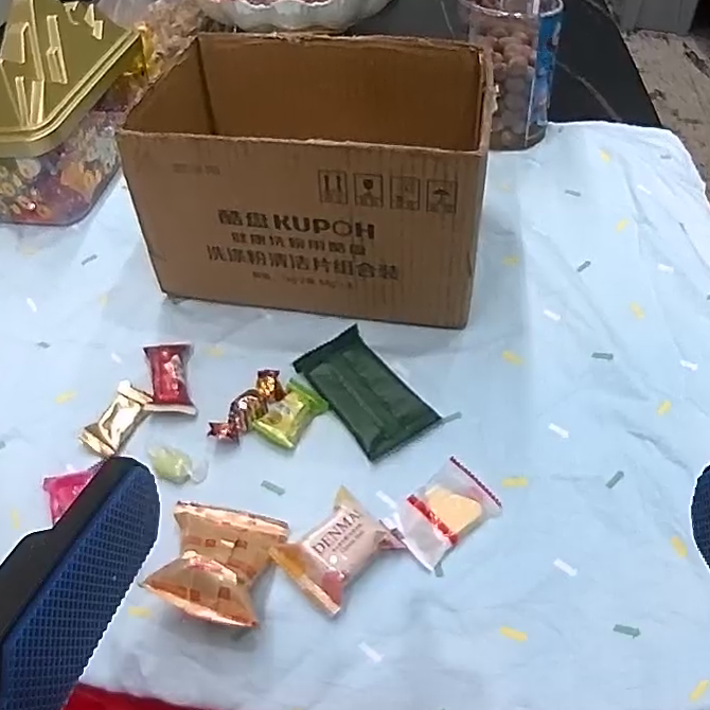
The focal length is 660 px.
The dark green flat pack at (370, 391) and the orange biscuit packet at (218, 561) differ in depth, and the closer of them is the orange biscuit packet.
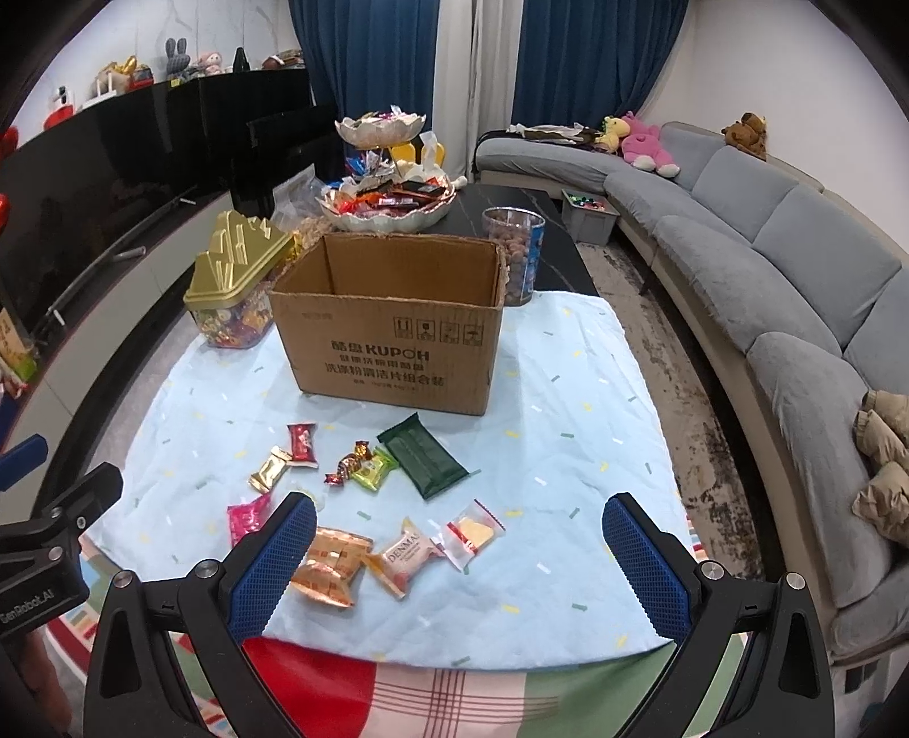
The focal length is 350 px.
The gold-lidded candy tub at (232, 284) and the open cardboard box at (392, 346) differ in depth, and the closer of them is the open cardboard box.
